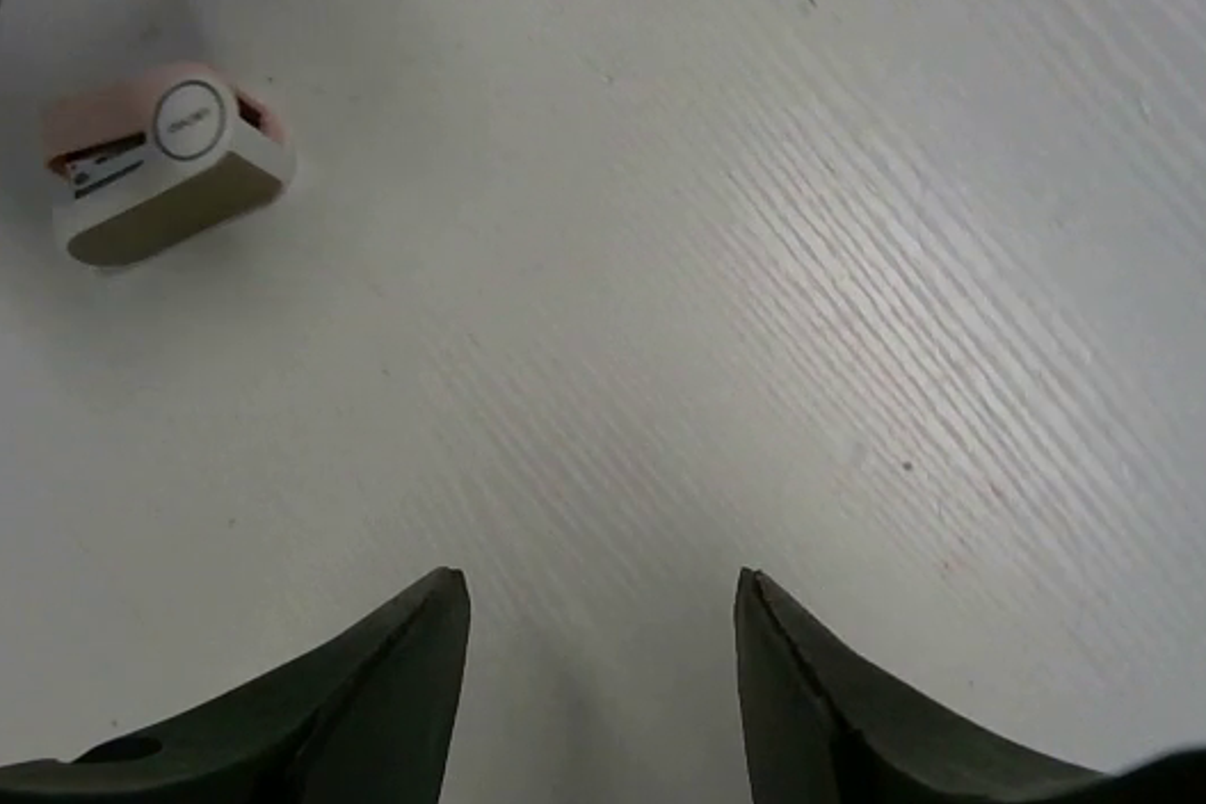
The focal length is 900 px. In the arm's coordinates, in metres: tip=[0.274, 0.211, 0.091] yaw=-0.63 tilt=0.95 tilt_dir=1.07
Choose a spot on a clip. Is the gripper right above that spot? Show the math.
Clip: pixel (161, 158)
Spot straight below the gripper: (669, 574)
Offset right in the picture ≈ -0.127 m
Offset up in the picture ≈ 0.105 m
Picture right, in the arm's axes = (cos(yaw), sin(yaw)) = (cos(-0.63), sin(-0.63)) = (0.808, -0.589)
Picture up, in the arm's axes = (-sin(yaw), cos(yaw)) = (0.589, 0.808)
Move = offset right × picture right + offset up × picture up = -0.127 × (0.808, -0.589) + 0.105 × (0.589, 0.808) = (-0.041, 0.160) m
Goal = tip + move = (0.274, 0.211) + (-0.041, 0.160) = (0.233, 0.371) m
Distance to move = √((-0.041)² + 0.160²) = 0.165 m
Lined up (within 0.02 m)? 0.165 ≥ 0.02, so no
